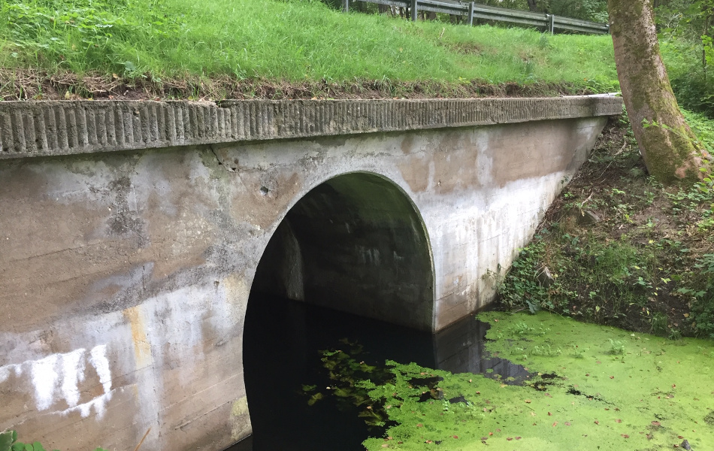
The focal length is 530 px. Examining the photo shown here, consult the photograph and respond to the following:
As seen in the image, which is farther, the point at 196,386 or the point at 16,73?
the point at 196,386

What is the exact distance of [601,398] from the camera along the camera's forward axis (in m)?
4.95

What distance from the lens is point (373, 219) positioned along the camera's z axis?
21.7ft

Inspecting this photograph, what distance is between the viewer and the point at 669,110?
297 inches

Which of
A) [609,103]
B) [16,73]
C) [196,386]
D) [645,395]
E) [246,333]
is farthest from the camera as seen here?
[609,103]

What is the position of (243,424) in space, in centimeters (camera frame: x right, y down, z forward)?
(-94, 164, 437)

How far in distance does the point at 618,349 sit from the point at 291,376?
3623mm

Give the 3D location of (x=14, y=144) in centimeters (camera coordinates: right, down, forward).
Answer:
(-178, -42, 276)

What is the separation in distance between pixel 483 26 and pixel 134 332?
11.0m

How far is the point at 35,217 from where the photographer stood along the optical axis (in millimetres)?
2992

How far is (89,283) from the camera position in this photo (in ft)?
10.7

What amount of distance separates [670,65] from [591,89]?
3.86 meters

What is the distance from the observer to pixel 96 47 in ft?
12.1

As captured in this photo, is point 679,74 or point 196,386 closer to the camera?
point 196,386

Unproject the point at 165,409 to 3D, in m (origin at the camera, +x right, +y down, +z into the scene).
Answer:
(-1.34, 1.29, 3.73)

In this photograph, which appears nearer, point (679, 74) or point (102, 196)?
point (102, 196)

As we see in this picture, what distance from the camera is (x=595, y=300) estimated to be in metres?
6.85

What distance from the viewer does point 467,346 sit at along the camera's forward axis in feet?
20.9

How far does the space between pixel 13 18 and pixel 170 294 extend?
7.29ft

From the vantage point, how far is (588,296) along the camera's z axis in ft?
22.7

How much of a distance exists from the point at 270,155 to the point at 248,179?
29cm

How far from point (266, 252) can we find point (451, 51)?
173 inches

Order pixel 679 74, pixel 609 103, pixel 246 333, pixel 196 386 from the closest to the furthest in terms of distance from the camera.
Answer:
pixel 196 386, pixel 246 333, pixel 609 103, pixel 679 74
